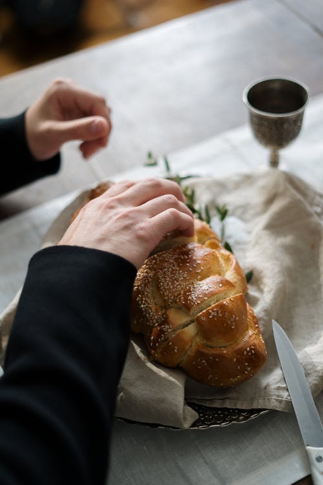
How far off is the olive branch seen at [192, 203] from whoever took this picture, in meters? 0.988 m
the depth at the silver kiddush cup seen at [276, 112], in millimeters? 1022 mm
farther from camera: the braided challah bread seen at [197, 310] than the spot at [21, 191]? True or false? false
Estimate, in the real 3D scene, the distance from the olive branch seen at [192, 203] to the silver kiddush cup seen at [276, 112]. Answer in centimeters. 15.3 cm
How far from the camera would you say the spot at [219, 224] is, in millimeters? 983 mm
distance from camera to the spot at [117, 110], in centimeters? 121.1 cm
